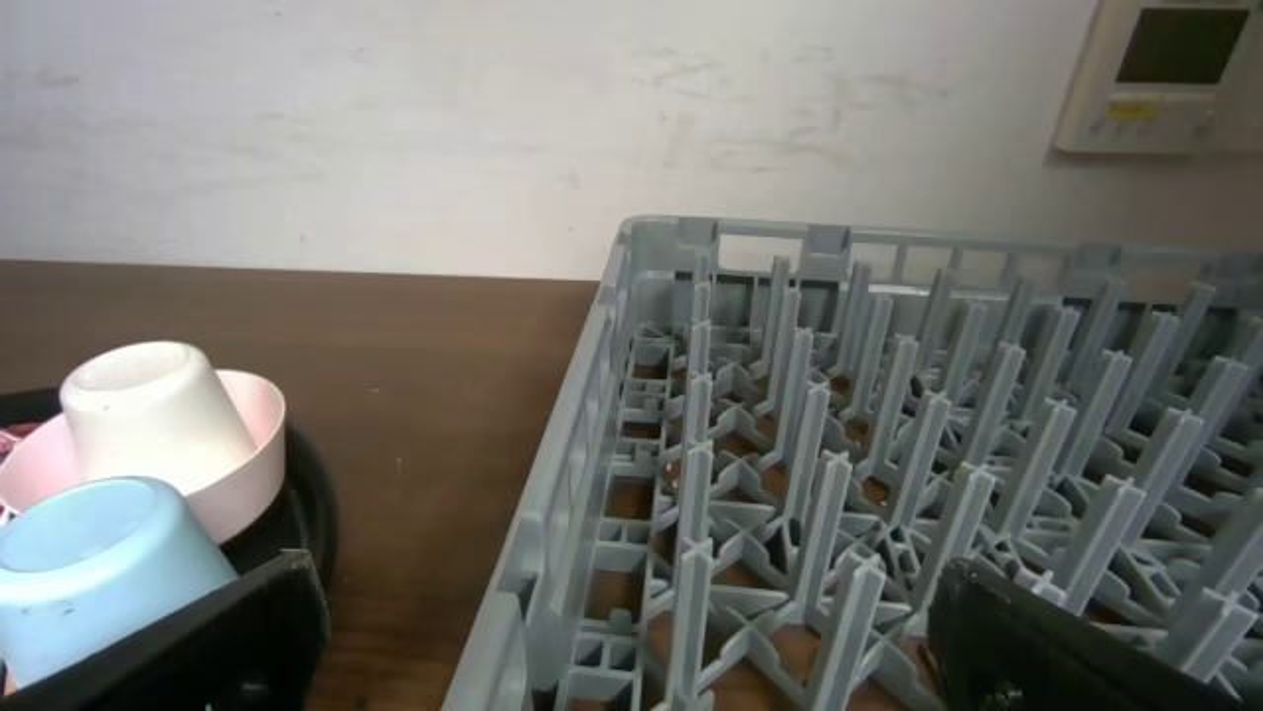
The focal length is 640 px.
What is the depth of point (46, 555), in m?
0.206
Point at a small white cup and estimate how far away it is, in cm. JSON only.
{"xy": [154, 423], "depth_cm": 28.8}
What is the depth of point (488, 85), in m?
0.544
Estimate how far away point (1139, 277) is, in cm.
43.9
